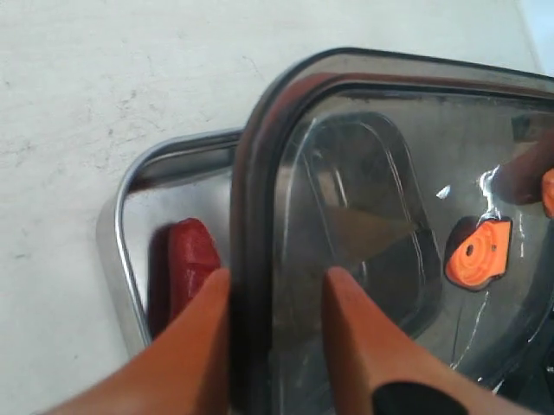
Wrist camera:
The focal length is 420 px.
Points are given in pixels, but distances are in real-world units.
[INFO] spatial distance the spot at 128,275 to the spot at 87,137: 9.6 cm
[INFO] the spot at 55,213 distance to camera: 20.9 cm
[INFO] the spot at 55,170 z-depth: 21.2 cm
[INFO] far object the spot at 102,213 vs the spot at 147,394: The spot at 102,213
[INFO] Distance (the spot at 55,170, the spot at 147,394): 17.9 cm
